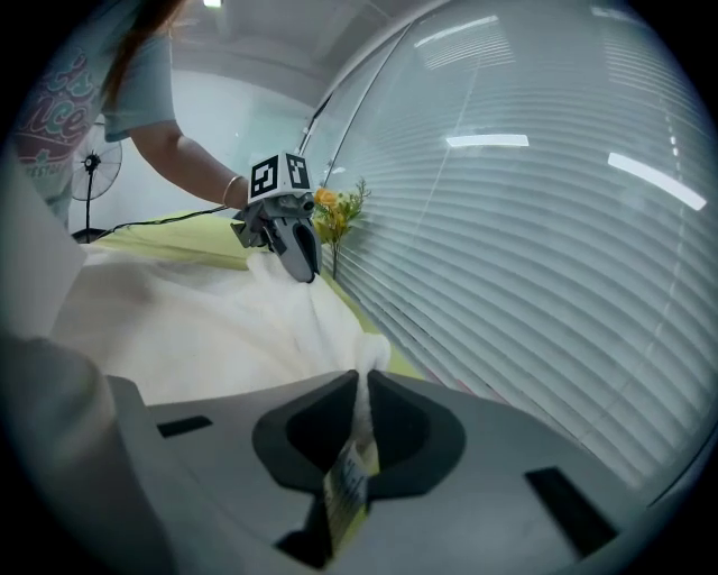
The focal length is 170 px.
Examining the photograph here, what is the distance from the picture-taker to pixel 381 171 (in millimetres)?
377

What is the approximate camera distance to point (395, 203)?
331 mm

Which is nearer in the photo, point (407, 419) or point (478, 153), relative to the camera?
point (407, 419)

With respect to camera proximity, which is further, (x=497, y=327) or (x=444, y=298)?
(x=444, y=298)

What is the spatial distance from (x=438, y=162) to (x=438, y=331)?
0.972 ft

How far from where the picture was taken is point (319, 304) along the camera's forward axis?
212 millimetres

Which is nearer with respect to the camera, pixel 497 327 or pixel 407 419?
pixel 407 419

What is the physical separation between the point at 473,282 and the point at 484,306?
0.110 feet

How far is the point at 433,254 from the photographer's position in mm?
253

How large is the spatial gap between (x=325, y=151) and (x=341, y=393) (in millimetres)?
1044

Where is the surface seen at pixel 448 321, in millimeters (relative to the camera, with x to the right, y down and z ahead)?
(122, 50, 221)

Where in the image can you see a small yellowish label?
(346, 482)

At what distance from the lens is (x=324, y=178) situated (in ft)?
2.167

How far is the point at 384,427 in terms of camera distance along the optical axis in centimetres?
8.4

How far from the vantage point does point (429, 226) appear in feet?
0.866

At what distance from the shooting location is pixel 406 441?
0.209ft

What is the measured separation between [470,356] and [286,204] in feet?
1.097

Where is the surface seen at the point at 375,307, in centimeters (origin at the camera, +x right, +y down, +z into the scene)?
(2.6, 4.2, 34.4)
